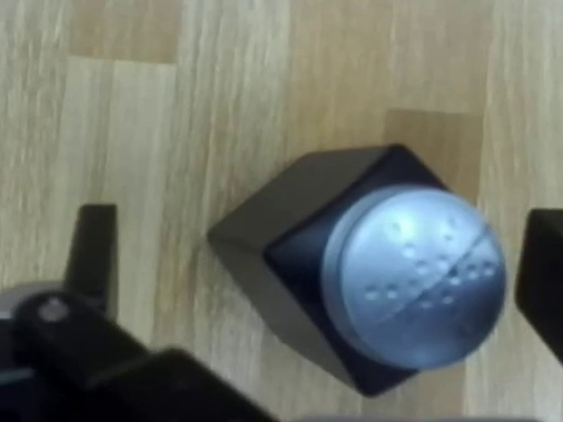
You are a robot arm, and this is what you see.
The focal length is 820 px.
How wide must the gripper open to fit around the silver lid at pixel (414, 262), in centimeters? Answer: 3.0cm
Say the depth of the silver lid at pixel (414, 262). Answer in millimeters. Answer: 129mm
